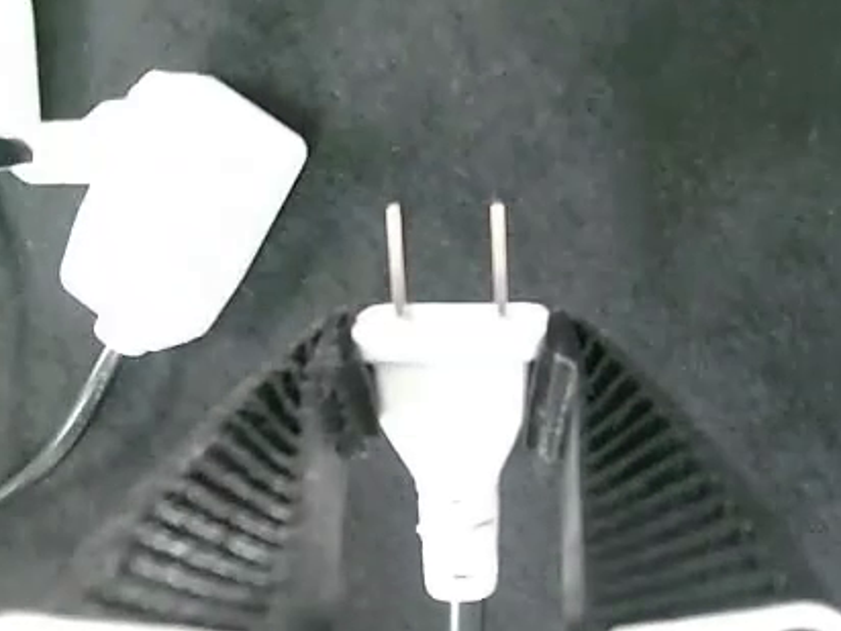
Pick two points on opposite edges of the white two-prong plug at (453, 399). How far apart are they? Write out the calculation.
Real size ≈ 2.0 cm
Opposite edges: (376, 384), (522, 413)
Size in pixels = √((522 − 376)² + (413 − 384)²) = 149 px
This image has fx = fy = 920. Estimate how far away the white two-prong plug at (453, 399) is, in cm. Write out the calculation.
Distance from the camera = focal length × real size / size in pixels = 920 × 2.0 / 149 = 12.3 cm
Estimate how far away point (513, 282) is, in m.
0.17
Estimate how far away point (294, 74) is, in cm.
17.8
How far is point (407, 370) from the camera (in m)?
0.12
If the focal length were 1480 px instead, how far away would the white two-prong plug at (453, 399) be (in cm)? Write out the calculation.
Distance from the camera = focal length × real size / size in pixels = 1480 × 2.0 / 149 = 19.9 cm
